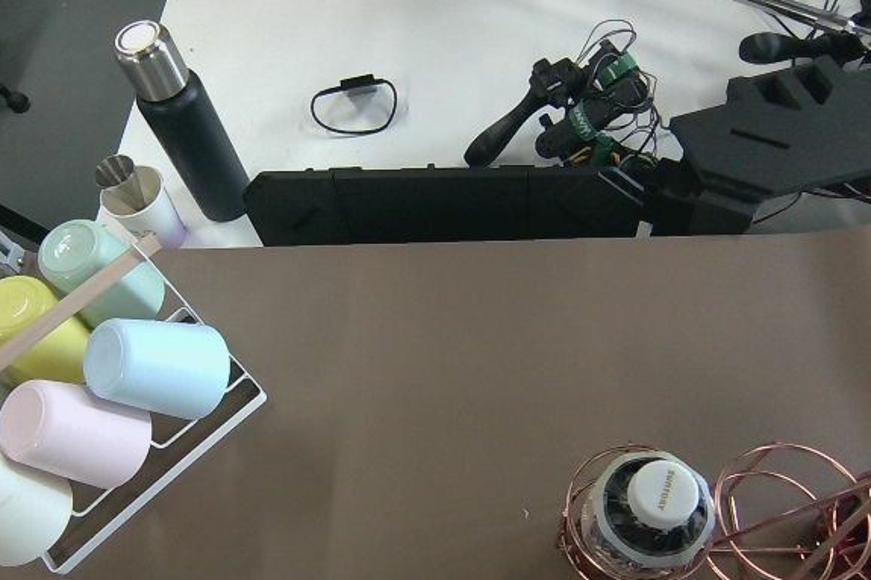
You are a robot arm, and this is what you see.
[INFO] the bottle cap seen at (149, 56) width, estimated: 0.05 m
